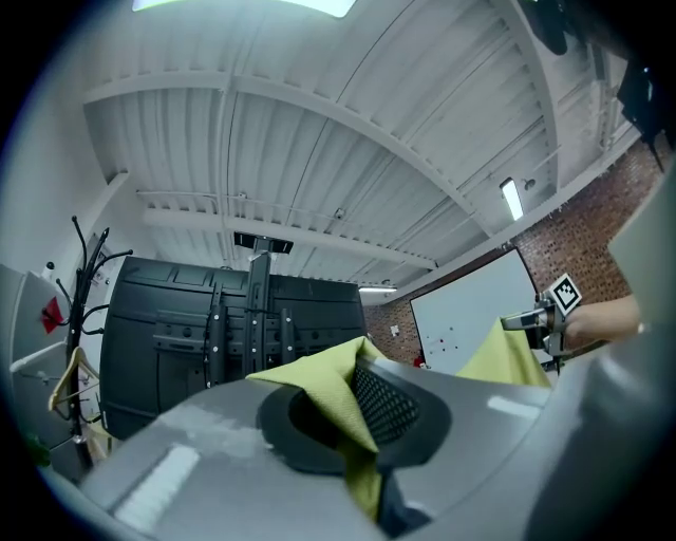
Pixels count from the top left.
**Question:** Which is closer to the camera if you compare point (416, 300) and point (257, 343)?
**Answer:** Point (257, 343).

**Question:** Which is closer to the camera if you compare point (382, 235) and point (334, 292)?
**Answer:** Point (334, 292).

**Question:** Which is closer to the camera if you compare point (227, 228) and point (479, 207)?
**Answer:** Point (227, 228).

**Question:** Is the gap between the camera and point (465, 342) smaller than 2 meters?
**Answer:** Yes.

